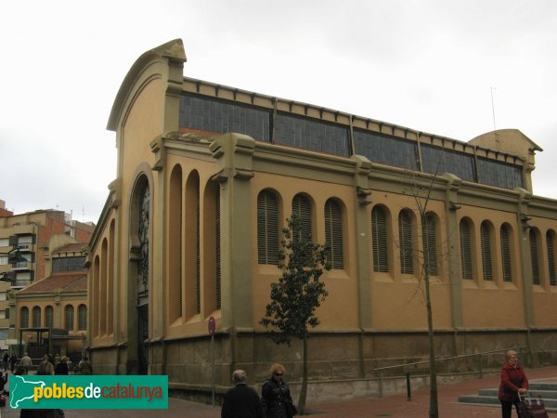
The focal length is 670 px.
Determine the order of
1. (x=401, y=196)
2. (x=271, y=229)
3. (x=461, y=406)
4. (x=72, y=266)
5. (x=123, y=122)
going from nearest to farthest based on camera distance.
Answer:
1. (x=461, y=406)
2. (x=271, y=229)
3. (x=401, y=196)
4. (x=123, y=122)
5. (x=72, y=266)

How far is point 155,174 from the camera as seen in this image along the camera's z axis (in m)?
28.3

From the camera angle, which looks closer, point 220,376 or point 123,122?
point 220,376

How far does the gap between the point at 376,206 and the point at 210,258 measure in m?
7.14

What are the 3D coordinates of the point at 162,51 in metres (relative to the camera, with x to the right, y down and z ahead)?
(-4.66, -6.34, 27.06)

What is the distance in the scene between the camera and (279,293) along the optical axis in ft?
62.7

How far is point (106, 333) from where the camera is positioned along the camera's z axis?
35625 millimetres

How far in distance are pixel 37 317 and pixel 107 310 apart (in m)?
27.4

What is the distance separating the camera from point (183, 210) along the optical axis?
24.8 metres

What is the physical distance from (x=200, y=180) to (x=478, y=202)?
13142 millimetres

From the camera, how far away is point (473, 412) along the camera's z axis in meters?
17.0

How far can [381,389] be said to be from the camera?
2208 cm

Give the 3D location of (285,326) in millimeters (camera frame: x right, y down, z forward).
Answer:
(199, 3364, 19234)

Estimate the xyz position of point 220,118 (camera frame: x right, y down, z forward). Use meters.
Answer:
(-2.35, -3.67, 27.25)

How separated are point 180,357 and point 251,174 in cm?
748

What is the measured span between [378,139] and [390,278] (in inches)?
307

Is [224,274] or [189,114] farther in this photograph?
[189,114]

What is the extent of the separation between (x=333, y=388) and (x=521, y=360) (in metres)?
12.3

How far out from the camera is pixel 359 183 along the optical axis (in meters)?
24.9

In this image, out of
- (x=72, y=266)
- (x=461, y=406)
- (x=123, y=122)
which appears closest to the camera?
(x=461, y=406)

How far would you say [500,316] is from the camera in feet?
96.0

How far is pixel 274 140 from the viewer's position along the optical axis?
27.7 meters

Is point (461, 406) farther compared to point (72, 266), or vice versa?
point (72, 266)
